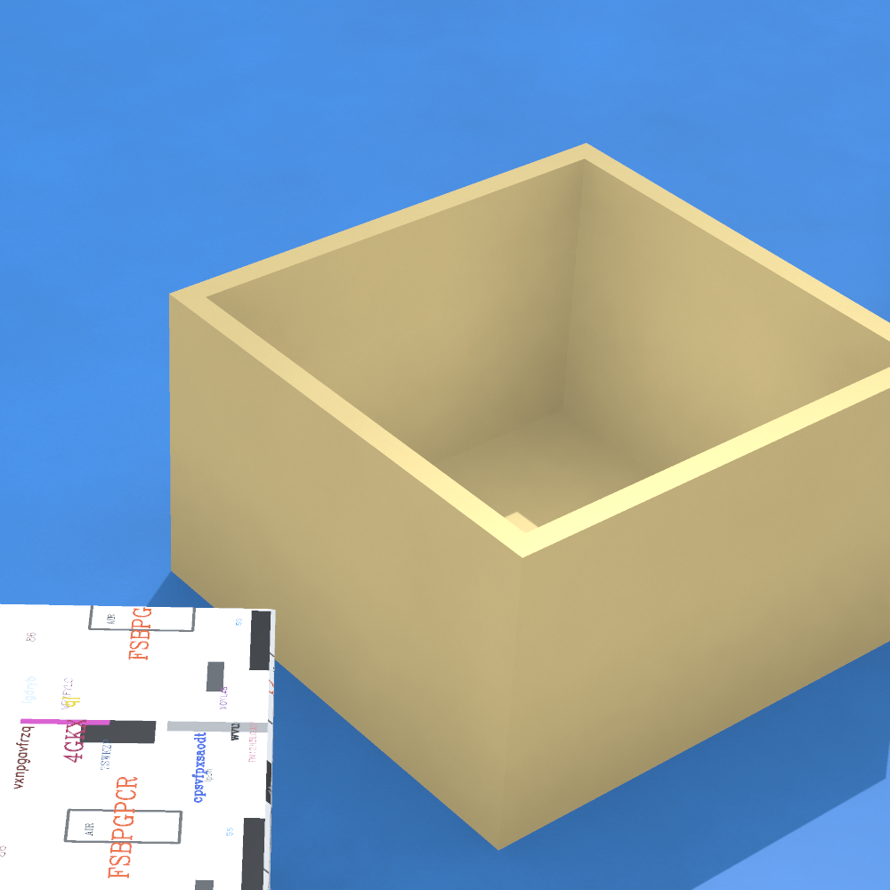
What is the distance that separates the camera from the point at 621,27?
81.8 centimetres

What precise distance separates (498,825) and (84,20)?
362mm

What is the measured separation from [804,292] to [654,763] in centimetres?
10.1

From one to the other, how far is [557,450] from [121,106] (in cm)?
19.8

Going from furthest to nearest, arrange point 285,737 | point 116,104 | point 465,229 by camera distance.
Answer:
point 116,104 → point 465,229 → point 285,737

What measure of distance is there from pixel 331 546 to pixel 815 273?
0.216 m

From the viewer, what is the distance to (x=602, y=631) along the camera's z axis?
1.680ft

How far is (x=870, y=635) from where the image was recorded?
57.7cm

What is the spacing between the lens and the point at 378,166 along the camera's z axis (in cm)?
74.1

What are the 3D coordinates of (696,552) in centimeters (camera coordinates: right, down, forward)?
(4.7, 2.0, 52.0)

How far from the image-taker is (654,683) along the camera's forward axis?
53.2cm

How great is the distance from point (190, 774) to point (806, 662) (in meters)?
0.164

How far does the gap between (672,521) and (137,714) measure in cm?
11.0

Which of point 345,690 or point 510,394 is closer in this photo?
point 345,690

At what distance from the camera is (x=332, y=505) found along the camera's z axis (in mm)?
530

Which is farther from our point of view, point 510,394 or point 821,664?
point 510,394

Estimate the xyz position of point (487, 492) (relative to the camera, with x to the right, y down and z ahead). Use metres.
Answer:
(0.009, 0.011, 0.615)

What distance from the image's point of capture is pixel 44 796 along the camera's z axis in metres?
0.441

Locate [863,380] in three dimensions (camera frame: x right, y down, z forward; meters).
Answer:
(0.081, -0.012, 0.538)

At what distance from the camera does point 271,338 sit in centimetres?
56.9

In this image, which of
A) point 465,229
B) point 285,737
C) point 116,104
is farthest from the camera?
point 116,104

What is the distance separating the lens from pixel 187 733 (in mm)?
456
